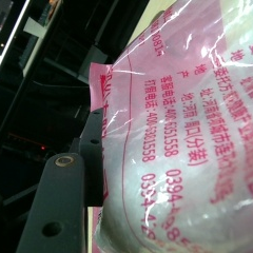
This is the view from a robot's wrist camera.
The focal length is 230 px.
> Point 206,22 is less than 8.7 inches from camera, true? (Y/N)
Y
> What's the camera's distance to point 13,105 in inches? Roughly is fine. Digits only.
44
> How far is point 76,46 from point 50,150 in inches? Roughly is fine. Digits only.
36
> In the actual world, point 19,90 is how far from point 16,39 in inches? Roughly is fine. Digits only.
23
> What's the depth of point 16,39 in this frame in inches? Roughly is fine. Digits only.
59
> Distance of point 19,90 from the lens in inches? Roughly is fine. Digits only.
44
